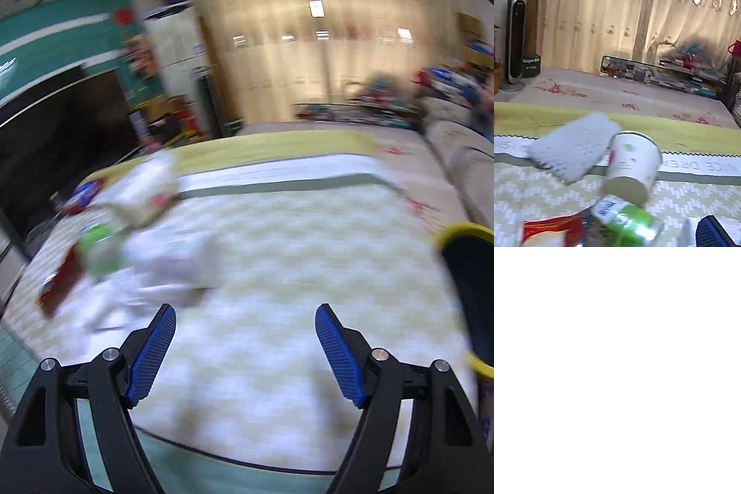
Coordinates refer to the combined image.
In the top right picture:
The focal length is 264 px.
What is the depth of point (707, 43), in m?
2.566
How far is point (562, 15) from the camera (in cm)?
262.7
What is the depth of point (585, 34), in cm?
273.0
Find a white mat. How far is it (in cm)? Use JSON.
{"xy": [575, 146], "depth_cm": 38.9}
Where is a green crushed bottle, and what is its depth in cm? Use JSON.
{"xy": [622, 231], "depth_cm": 24.3}
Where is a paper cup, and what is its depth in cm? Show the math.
Position in the image: (633, 165)
Opposite edges: (608, 160), (657, 175)
Apparent size = sqrt((657 - 608)**2 + (175 - 160)**2) = 51 px
Physical size ~ 6.4 cm
Distance = focal length * physical size / apparent size = 264 * 6.4 / 51 = 33.1 cm
